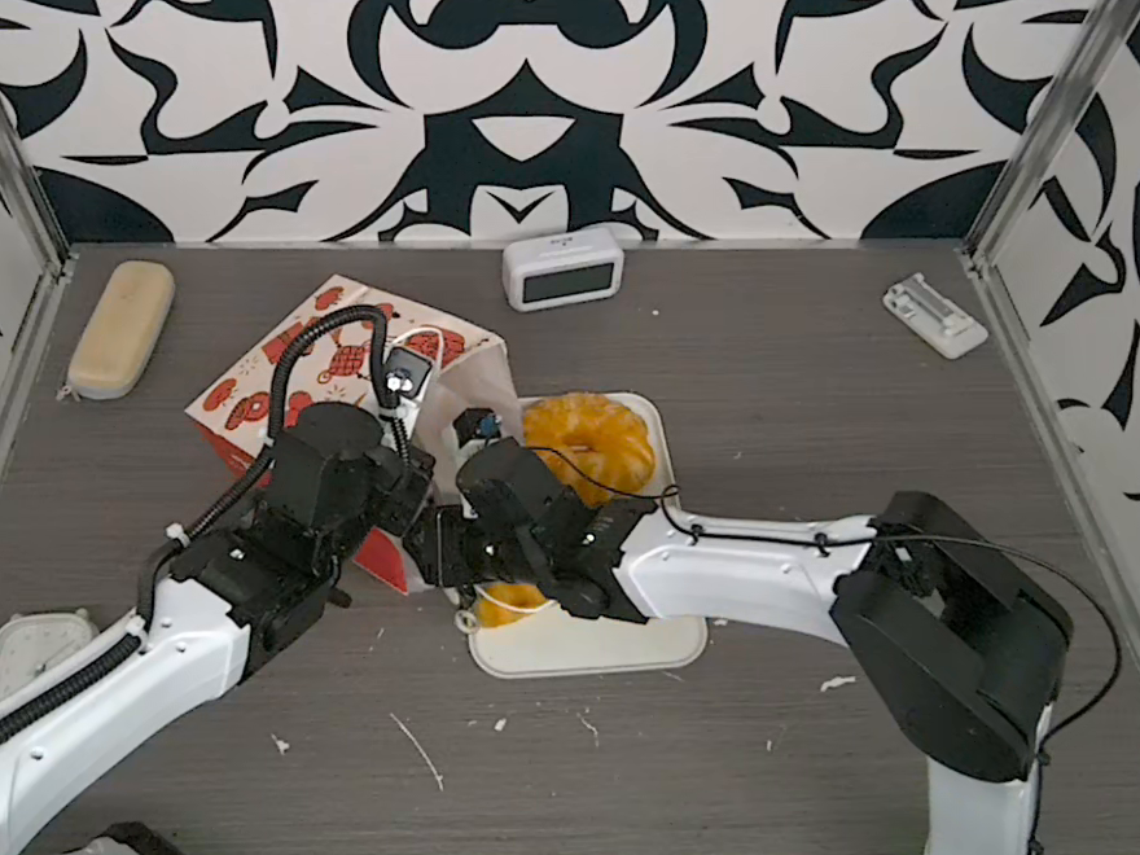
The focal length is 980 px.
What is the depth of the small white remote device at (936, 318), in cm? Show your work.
Actual span ≈ 11.9 cm
Edges: (896, 282), (975, 353)
Apparent span = √((975 - 896)² + (353 - 282)²) = 106 px
Depth = focal length · actual span / apparent span = 980 · 11.9 / 106 = 110.0 cm
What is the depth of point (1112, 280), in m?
1.04
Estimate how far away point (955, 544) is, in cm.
52.2
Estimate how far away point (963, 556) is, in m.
0.52
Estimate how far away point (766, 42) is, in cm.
107.0
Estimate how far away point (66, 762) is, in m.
0.48
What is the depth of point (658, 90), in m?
1.11
